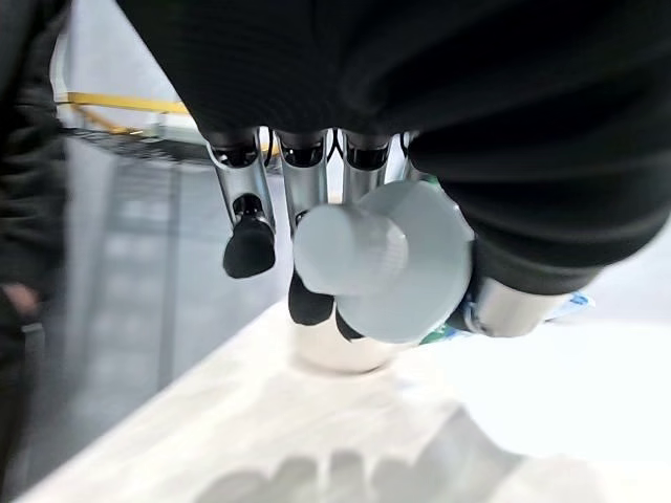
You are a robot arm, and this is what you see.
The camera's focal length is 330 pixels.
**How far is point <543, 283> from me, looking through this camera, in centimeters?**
9 cm

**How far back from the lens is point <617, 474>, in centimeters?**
14 cm

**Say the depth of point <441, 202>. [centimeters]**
10 cm

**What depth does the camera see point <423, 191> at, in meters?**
0.10 m

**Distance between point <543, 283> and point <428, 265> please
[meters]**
0.03 m

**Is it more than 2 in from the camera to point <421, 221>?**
yep

